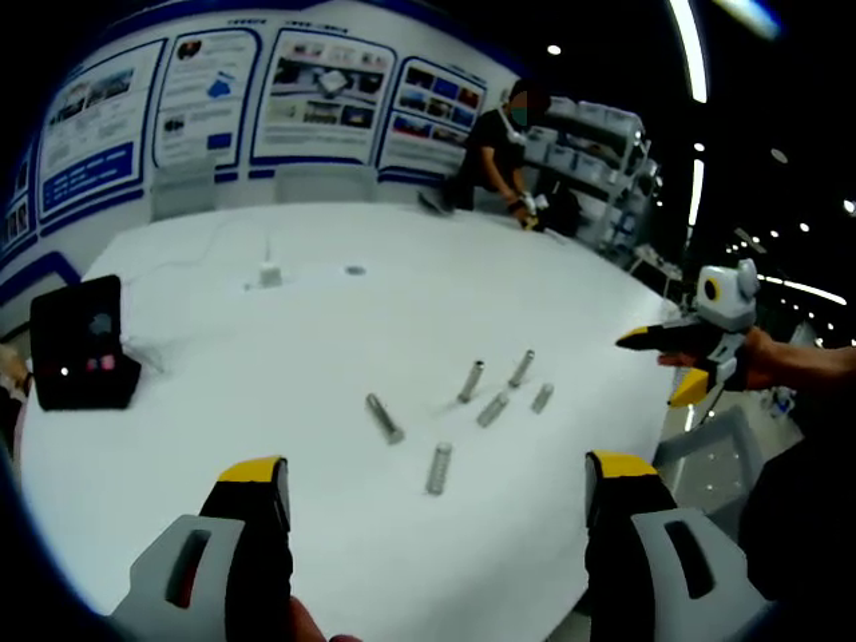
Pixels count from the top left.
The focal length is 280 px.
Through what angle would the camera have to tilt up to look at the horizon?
~33 degrees

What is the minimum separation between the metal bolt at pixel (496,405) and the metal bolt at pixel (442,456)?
~53 mm

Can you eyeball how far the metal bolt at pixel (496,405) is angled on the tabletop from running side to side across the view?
~47 degrees

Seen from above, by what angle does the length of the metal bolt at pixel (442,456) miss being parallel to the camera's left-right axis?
~78 degrees

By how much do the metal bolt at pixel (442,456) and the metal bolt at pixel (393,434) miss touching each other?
~35 mm

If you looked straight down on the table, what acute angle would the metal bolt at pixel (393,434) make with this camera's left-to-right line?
~52 degrees

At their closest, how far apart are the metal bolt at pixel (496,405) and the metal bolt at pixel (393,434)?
~93 mm

